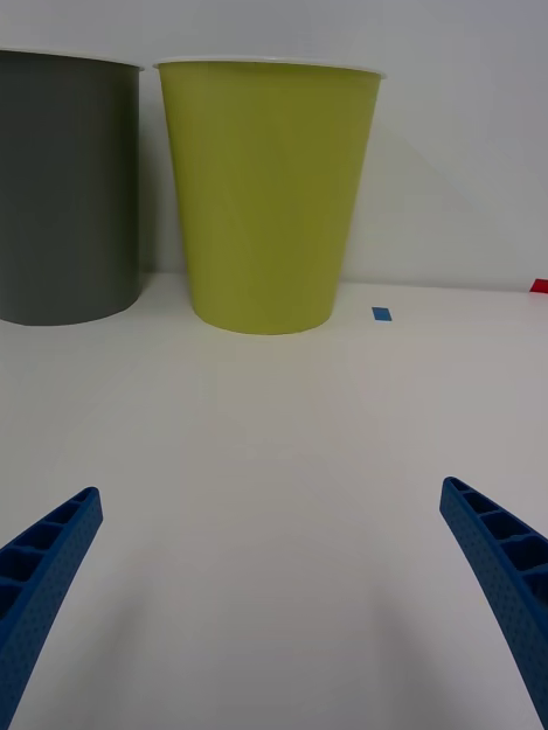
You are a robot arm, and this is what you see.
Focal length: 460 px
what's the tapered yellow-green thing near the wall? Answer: It's a round open-top container, like a bin or a cup.
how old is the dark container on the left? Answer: can't tell from the photo
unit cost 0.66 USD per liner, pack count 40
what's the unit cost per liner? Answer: 0.66 USD
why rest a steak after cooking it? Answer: so it keeps more of its juices
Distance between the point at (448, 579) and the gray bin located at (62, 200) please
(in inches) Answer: My estimate is 15.9 inches.
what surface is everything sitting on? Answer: a plain white surface
